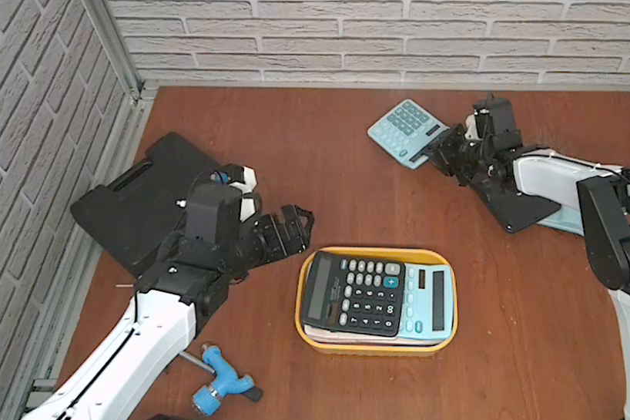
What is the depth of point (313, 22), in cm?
114.3
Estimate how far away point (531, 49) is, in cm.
119.8
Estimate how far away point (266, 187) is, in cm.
106.5
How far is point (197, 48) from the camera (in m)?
1.196
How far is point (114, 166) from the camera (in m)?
1.139
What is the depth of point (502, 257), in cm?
97.8
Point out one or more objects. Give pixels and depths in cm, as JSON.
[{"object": "large black case", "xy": [129, 213], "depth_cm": 96.5}]
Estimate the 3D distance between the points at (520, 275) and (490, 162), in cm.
22.9
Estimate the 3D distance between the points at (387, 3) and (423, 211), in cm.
41.6
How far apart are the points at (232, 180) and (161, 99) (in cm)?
54.9
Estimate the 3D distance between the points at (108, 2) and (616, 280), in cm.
101.7
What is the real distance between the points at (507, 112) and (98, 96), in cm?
80.7
